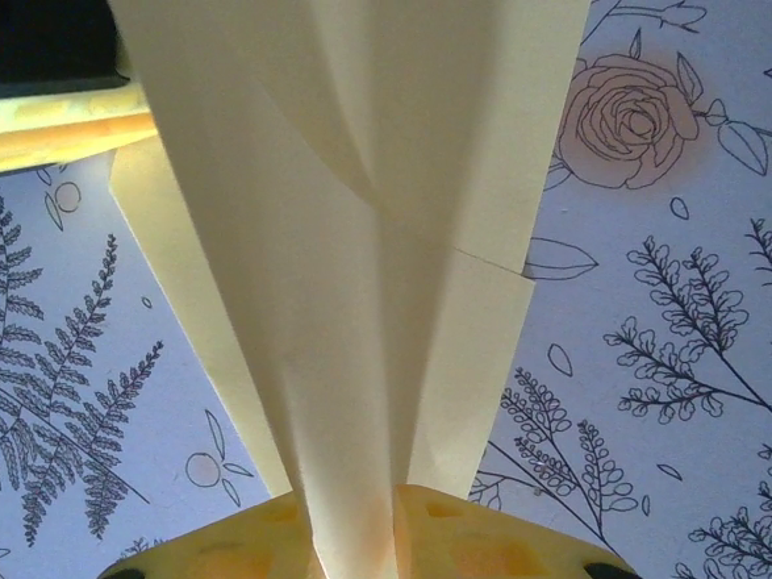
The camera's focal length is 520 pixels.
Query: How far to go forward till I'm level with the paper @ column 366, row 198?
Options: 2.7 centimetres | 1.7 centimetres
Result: 2.7 centimetres
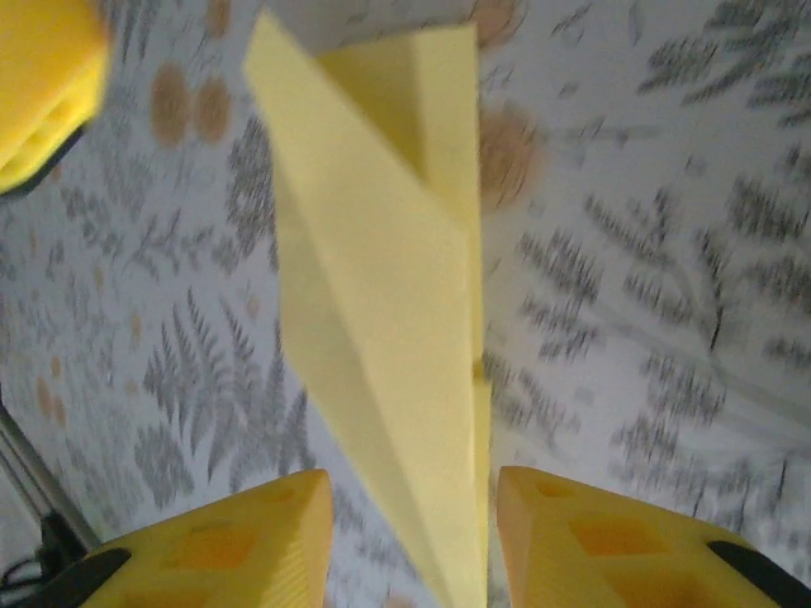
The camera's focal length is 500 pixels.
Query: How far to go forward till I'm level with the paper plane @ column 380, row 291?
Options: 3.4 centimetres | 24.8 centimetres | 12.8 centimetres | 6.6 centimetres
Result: 6.6 centimetres
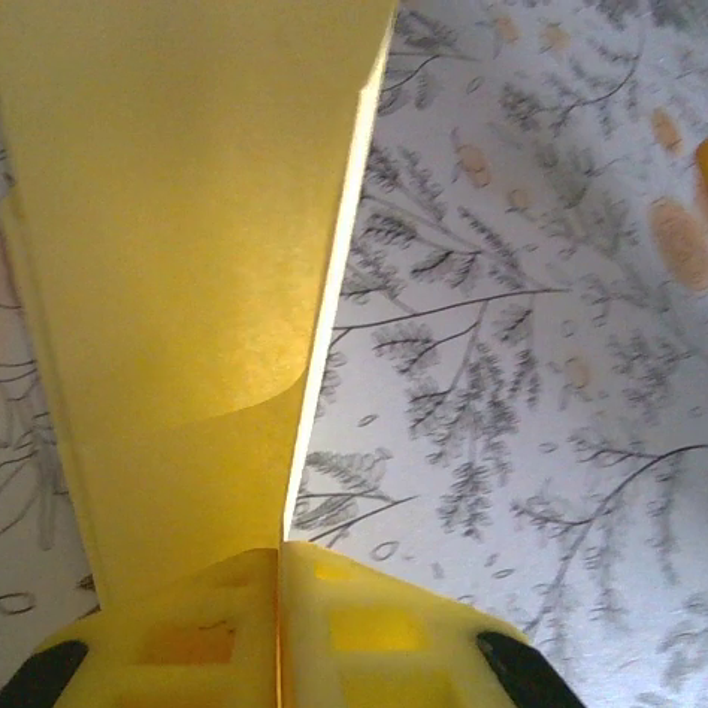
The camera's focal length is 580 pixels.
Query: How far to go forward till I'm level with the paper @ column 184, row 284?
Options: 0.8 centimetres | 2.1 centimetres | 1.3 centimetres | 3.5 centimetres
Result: 3.5 centimetres
